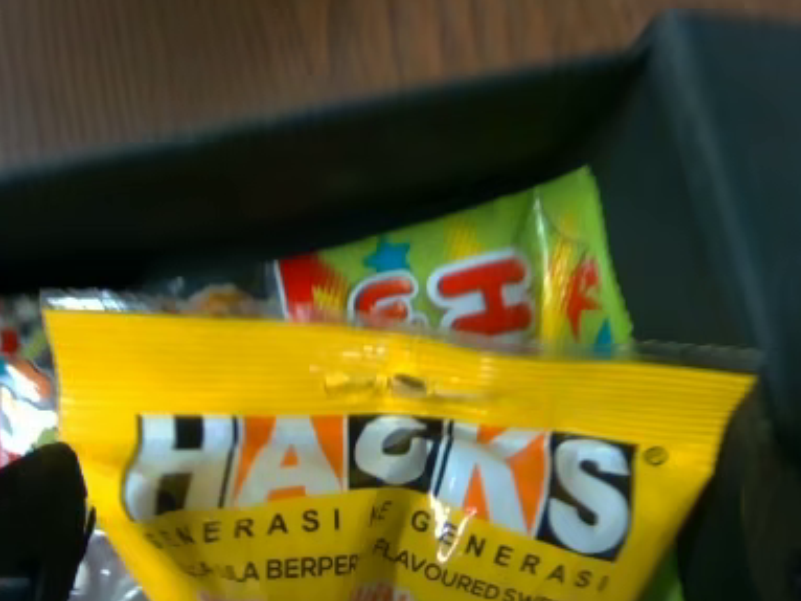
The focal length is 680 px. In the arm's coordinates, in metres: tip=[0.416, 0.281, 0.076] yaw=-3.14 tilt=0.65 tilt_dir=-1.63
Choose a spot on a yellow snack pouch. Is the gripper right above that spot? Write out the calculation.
Yellow snack pouch: at (352, 478)
Where the gripper would land: (396, 481)
Gap right in the image ≈ -0.007 m
Gap up in the image ≈ 0.001 m
Image right, in the arm's axes = (cos(yaw), sin(yaw)) = (cos(-3.14), sin(-3.14)) = (-1.000, -0.002)
Image up, in the arm's axes = (-sin(yaw), cos(yaw)) = (0.002, -1.000)
Move = gap right · image right + gap up · image up = -0.007 · (-1.000, -0.002) + 0.001 · (0.002, -1.000) = (0.007, -0.001) m
New position = tip + move = (0.416, 0.281) + (0.007, -0.001) = (0.423, 0.280) m
Distance to move = √(0.007² + (-0.001)²) = 0.007 m
Lined up (within 0.02 m)? 0.007 < 0.02, so yes
